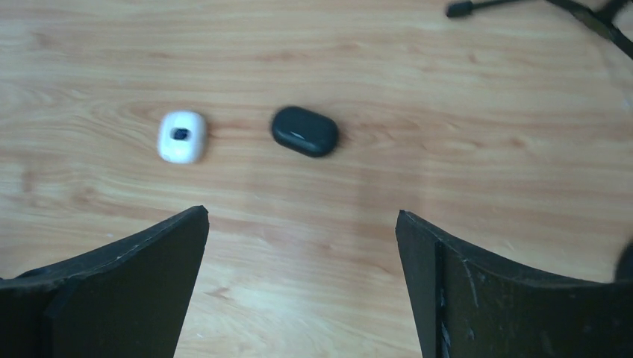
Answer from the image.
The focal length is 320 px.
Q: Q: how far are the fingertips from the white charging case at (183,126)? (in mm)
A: 215 millimetres in a straight line.
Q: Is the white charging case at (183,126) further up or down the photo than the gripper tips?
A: In the photo, the white charging case at (183,126) appears further up.
